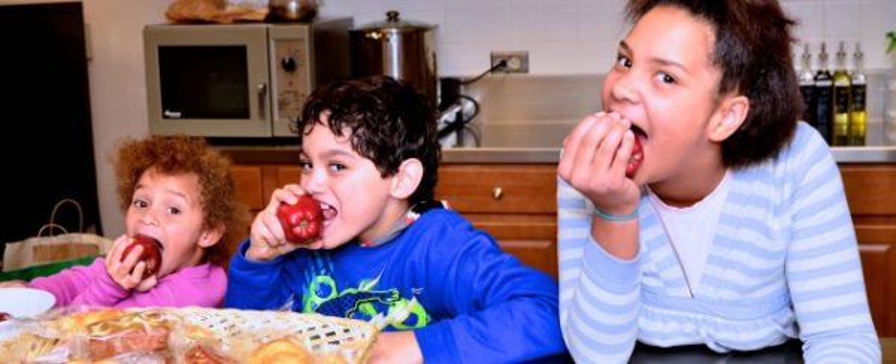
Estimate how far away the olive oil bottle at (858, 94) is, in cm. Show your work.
Endpoints: (858, 43), (858, 146)
Actual size ≈ 30.2 cm
Size in pixels = 146 - 43 = 103 px
Focal length ≈ 1160 px
Depth = focal length · actual size / size in pixels = 1160 · 30.2 / 103 = 340.1 cm
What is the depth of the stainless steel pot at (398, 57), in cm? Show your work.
Endpoints: (349, 31), (436, 104)
Actual size ≈ 34.6 cm
Size in pixels = √((436 - 349)² + (104 - 31)²) = 114 px
Depth = focal length · actual size / size in pixels = 1160 · 34.6 / 114 = 352.1 cm
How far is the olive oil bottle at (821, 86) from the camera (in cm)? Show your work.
Endpoints: (824, 42), (824, 138)
Actual size ≈ 28.2 cm
Size in pixels = 138 - 42 = 96 px
Depth = focal length · actual size / size in pixels = 1160 · 28.2 / 96 = 340.8 cm
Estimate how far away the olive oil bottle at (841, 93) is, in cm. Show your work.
Endpoints: (842, 41), (842, 146)
Actual size ≈ 30.5 cm
Size in pixels = 146 - 41 = 105 px
Depth = focal length · actual size / size in pixels = 1160 · 30.5 / 105 = 337.0 cm
